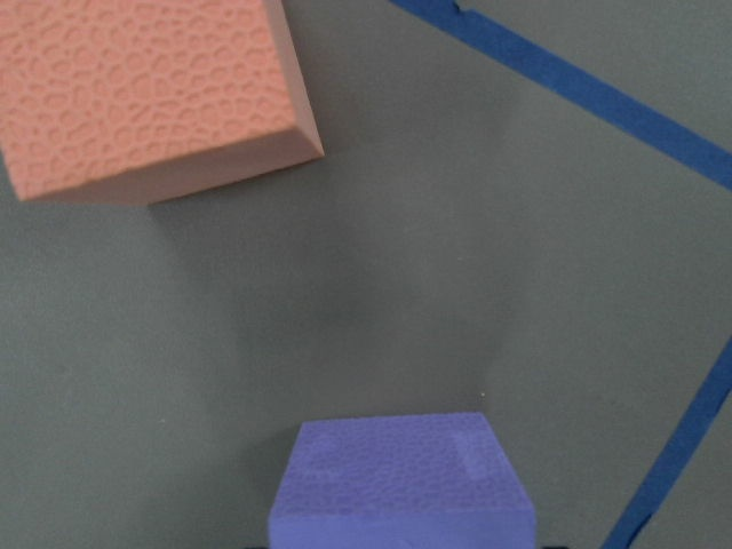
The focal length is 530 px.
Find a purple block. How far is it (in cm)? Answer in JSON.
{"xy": [403, 480], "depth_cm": 13.3}
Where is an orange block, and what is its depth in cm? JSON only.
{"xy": [138, 102], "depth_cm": 10.7}
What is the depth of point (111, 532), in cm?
18.8
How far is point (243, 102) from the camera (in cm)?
10.8
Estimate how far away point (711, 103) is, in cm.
16.5
